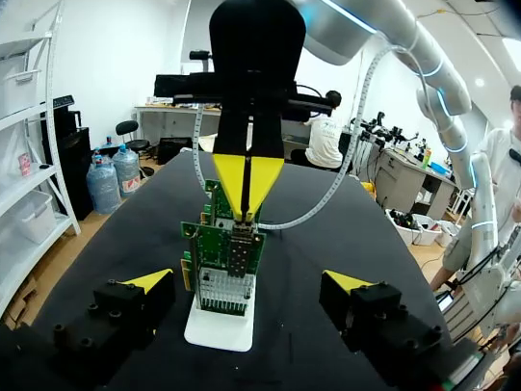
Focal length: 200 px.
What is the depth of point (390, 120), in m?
2.438
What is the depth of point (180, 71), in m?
2.577
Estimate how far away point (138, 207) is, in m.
0.392
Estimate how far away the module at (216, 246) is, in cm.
15.9
